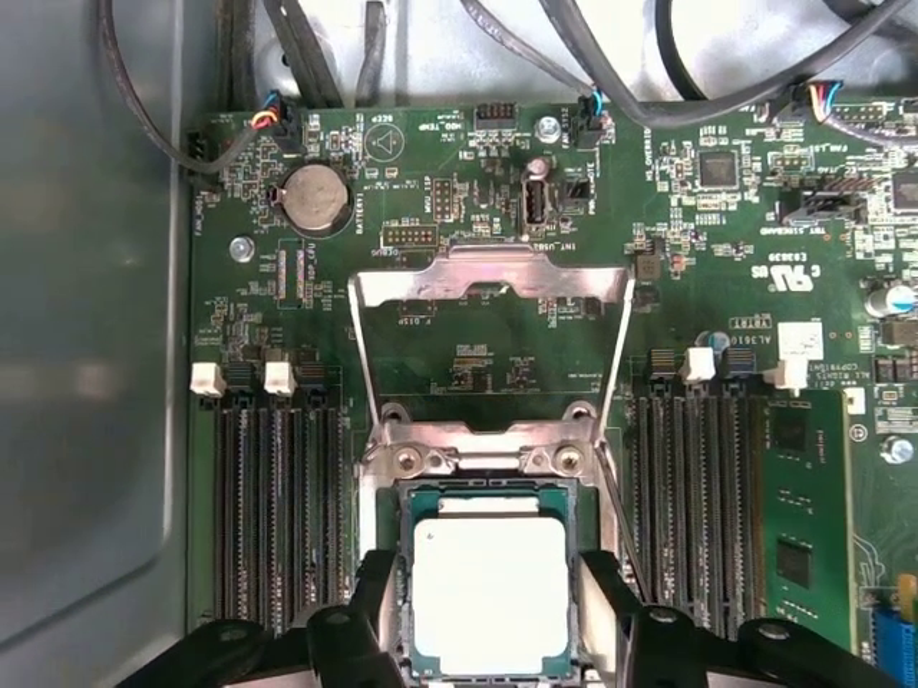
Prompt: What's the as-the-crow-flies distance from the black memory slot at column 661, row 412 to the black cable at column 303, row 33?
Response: 167 mm or so.

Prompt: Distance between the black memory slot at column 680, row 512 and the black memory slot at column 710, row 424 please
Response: 27 mm

